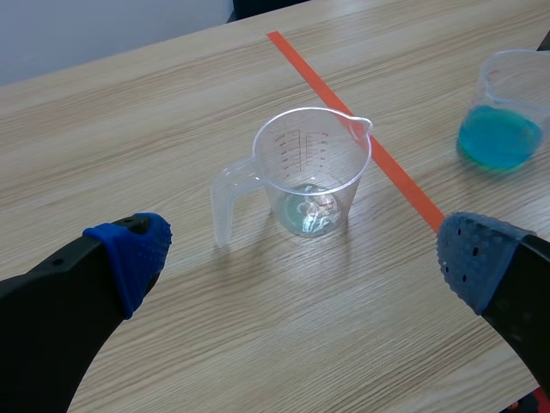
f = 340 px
- pixel <332, 323> camera range: 28 centimeters
- pixel <356, 208> vs pixel <64, 116> closest: Pixel <356, 208>
- pixel <444, 138> / pixel <332, 323> distance: 25 centimeters
- pixel <217, 391> → pixel <356, 208> length: 20 centimeters
- distance from pixel <64, 116> to pixel <51, 107>: 3 centimeters
